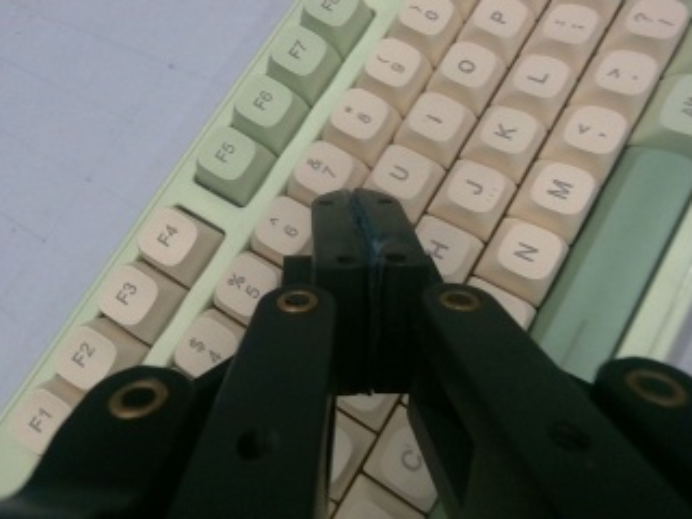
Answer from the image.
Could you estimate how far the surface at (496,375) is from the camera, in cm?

6.2 cm

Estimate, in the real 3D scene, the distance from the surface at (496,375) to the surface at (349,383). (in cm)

3.9 cm

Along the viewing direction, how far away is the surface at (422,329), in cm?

7.9 cm

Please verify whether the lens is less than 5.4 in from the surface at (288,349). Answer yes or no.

yes

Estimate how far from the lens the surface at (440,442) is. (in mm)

76 mm

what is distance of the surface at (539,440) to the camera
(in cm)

5.2 cm

